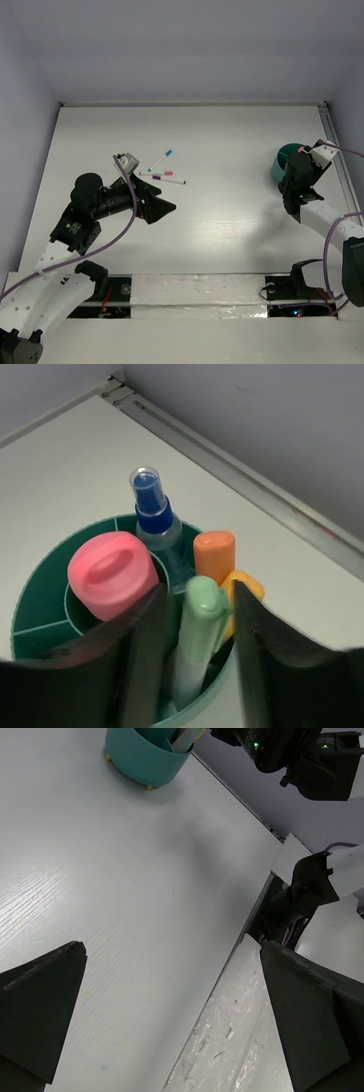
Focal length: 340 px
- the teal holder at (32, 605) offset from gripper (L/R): left: 0.118 m
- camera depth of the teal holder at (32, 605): 0.230 m
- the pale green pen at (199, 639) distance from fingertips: 0.033 m
